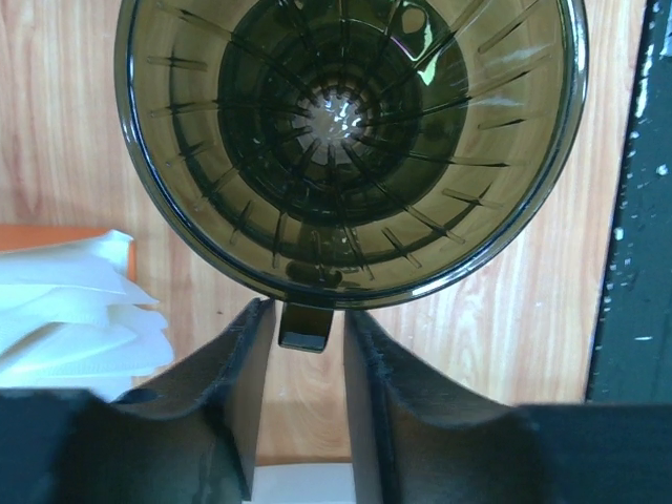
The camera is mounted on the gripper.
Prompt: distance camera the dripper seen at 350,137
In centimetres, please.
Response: About 20.2 cm.

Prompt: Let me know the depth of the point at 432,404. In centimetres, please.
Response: Depth: 7.1 cm.

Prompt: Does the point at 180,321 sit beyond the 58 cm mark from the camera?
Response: no

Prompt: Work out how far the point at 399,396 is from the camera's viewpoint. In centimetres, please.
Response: 7.6 cm or so.

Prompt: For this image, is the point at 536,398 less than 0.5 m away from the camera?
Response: yes

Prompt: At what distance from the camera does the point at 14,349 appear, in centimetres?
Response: 17.6 cm or so.

